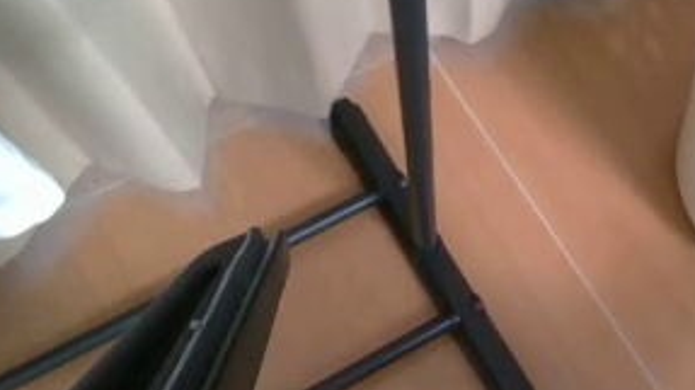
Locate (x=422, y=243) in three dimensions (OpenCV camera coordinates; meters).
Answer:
(0.076, 0.048, 0.805)

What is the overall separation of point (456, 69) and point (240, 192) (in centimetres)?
29.1

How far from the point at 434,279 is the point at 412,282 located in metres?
0.040

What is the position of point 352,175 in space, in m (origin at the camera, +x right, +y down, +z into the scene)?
(0.008, -0.022, 0.922)

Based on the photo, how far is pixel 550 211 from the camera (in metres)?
0.871

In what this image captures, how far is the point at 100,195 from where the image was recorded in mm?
945

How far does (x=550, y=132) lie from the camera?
917mm

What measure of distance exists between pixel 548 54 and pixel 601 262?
279mm

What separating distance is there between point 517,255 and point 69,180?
1.545ft

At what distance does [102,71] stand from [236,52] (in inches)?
7.07

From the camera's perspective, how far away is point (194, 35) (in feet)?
2.723

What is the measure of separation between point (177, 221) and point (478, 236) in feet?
1.075

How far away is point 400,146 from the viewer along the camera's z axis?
92.5cm

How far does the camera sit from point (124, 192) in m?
0.945

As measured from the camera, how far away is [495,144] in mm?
918

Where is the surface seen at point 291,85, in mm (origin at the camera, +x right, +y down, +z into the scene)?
(-54, -113, 878)

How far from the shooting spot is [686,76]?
3.053ft

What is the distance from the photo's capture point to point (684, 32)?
37.83 inches
